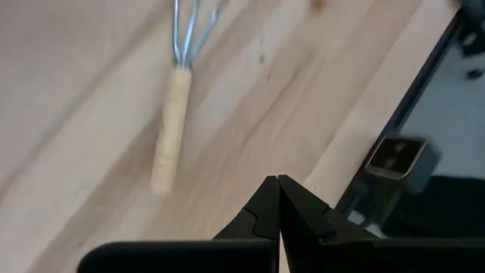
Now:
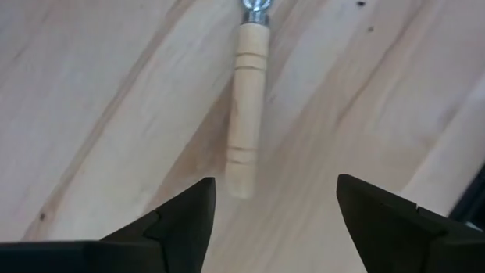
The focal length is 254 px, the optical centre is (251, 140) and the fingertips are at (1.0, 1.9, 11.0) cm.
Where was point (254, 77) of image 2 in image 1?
[179, 108]
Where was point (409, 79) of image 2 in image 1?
[298, 112]
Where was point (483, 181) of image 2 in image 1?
[353, 192]
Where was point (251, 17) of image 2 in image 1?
[178, 66]
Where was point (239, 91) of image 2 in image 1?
[166, 116]
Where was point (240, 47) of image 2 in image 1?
[169, 86]
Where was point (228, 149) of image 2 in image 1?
[155, 156]
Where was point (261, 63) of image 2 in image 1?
[184, 98]
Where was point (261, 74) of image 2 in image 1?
[184, 106]
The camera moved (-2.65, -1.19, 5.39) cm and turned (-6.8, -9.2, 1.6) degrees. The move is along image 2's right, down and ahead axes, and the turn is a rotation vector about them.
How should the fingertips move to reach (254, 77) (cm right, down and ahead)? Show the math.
In image 1: (179, 108)
Lens distortion: small
Corrected for the turn = (179, 108) rotated by (6.8, 9.2, -1.6) degrees = (219, 80)
Parallax in x = 219 − 254 = -35 px
Pixels from centre = 219 − 251 = -32 px
Depth = (focal length × move right − pixels from centre × move ahead) ÷ parallax = (254 × (-2.65) − (-32) × 5.39) ÷ (-35) = (-673.1 − (-172.48)) ÷ (-35) = -500.62 ÷ (-35) = 14.3 cm
Right of the camera = (x − centre x) × depth ÷ focal length = (254 − 251) × 14.3 ÷ 254 = 0.2 cm
Down from the camera = (y − centre y) × depth ÷ focal length = (77 − 140) × 14.3 ÷ 254 = -3.5 cm
Offset = (right, down, depth) − fingertips = (0.2, -3.5, 14.3) − (1.0, 1.9, 11.0) = (-0.8, -5.4, 3.3) cm
Between the fingers? no
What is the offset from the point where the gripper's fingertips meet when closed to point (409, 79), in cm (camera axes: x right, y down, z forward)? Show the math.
In image 1: (298, 112)
Lens distortion: small
Corrected for the turn = (298, 112) rotated by (6.8, 9.2, -1.6) degrees = (342, 77)
Parallax in x = 342 − 409 = -67 px
Pixels from centre = 342 − 251 = 91 px
Depth = (focal length × move right − pixels from centre × move ahead) ÷ parallax = (254 × (-2.65) − 91 × 5.39) ÷ (-67) = (-673.1 − 490.49) ÷ (-67) = -1163.59 ÷ (-67) = 17.4 cm
Right of the camera = (x − centre x) × depth ÷ focal length = (409 − 251) × 17.4 ÷ 254 = 10.8 cm
Down from the camera = (y − centre y) × depth ÷ focal length = (79 − 140) × 17.4 ÷ 254 = -4.2 cm
Offset = (right, down, depth) − fingertips = (10.8, -4.2, 17.4) − (1.0, 1.9, 11.0) = (9.8, -6.1, 6.4) cm
Between the fingers? no
